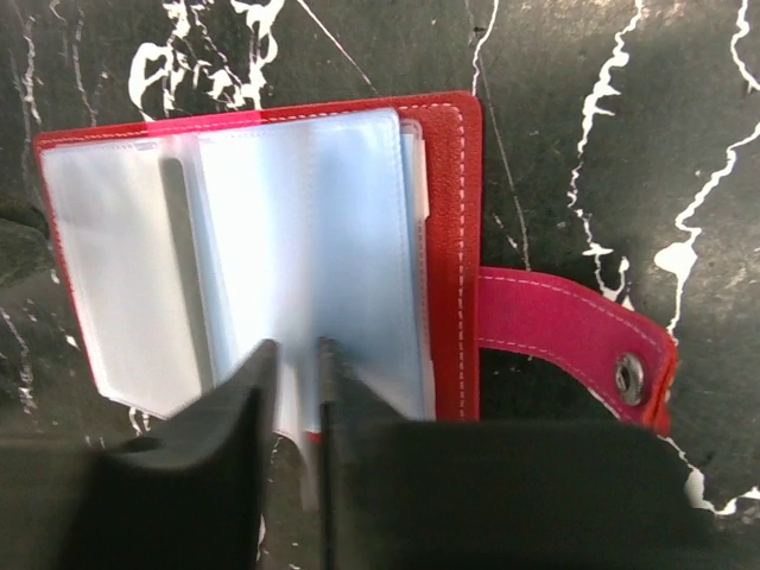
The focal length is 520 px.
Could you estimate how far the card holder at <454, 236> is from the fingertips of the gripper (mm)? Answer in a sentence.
The distance separating the card holder at <454, 236> from the fingertips is 56 millimetres.
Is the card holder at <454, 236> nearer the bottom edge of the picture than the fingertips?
No.
